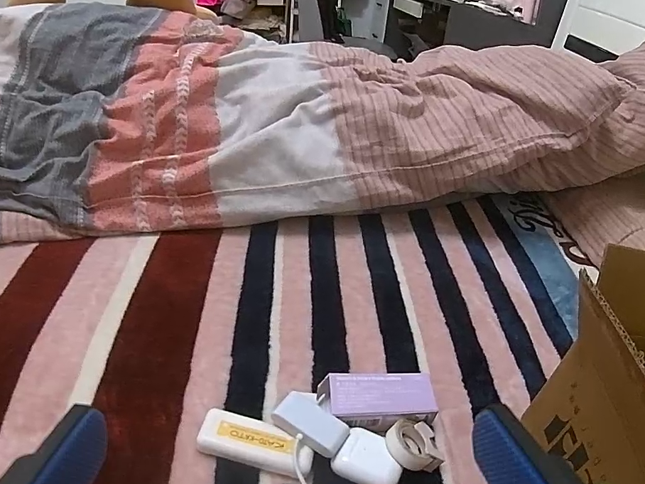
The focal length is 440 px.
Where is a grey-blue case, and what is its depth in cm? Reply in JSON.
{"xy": [310, 426], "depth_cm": 29.5}
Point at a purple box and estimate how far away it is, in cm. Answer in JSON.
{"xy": [378, 395], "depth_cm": 32.0}
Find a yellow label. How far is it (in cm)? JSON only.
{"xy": [246, 443], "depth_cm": 29.1}
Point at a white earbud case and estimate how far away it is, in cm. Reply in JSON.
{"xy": [367, 461], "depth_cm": 28.7}
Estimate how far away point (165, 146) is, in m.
0.48
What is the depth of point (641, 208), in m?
0.52
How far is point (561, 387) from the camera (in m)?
0.28
